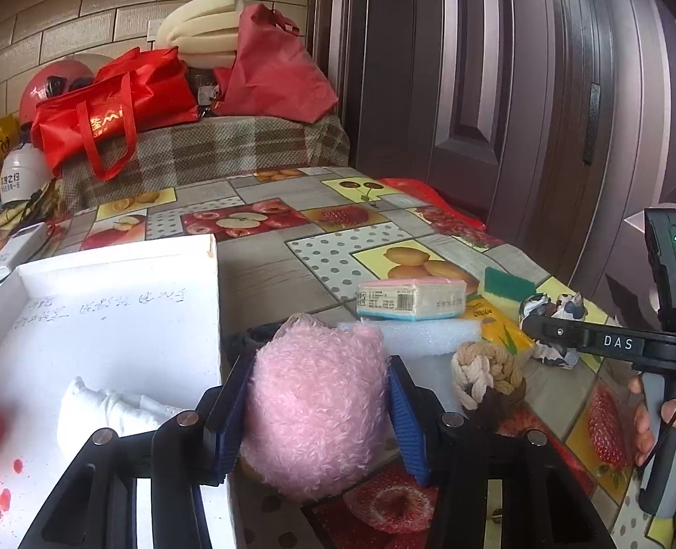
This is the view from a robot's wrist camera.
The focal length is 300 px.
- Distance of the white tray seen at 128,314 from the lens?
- Somewhere near 8 inches.
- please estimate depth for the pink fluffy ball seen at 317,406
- Around 4 inches.
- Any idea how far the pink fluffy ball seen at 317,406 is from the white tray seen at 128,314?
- Somewhere around 8 inches.
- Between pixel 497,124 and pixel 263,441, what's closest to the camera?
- Pixel 263,441 is the nearer one.
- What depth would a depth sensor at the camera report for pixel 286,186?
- Estimated at 20 inches.
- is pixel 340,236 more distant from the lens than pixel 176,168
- No
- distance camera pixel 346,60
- It's roughly 28 inches from the lens.
